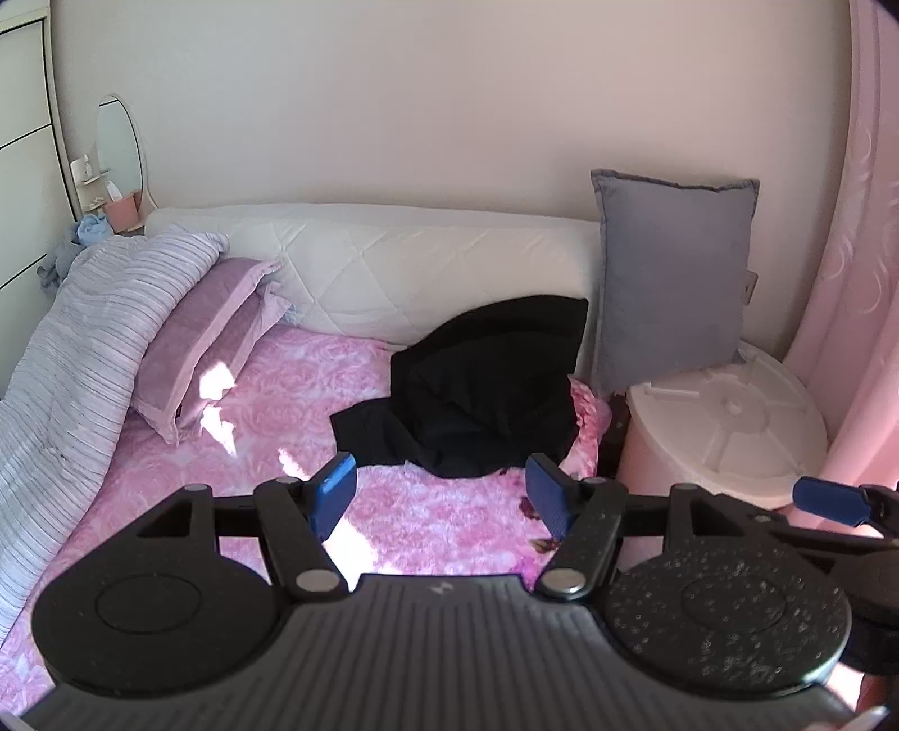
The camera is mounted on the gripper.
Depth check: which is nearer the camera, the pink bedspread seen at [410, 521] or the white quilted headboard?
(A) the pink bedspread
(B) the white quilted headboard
(A) the pink bedspread
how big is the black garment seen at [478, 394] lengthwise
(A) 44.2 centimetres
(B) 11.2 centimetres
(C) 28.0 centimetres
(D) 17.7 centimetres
(A) 44.2 centimetres
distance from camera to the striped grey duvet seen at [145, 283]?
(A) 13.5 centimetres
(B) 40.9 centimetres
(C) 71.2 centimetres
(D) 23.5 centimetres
(C) 71.2 centimetres
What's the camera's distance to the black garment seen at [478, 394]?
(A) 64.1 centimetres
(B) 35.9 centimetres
(A) 64.1 centimetres
